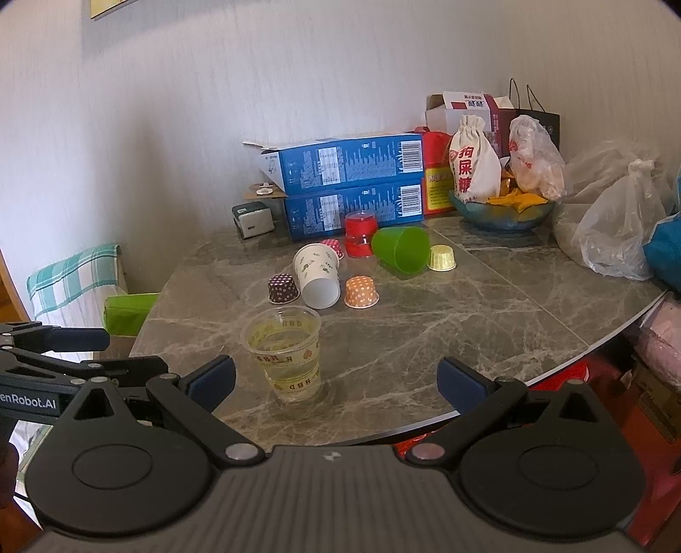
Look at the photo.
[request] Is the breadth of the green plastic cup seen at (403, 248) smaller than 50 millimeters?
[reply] No
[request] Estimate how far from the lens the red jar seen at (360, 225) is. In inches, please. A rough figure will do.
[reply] Approx. 22 inches
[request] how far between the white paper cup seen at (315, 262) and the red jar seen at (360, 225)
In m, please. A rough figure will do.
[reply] Approx. 0.16 meters
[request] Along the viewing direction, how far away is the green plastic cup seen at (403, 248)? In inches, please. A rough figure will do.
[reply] Approx. 19 inches
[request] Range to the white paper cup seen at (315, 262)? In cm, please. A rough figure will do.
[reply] Approx. 44 centimeters
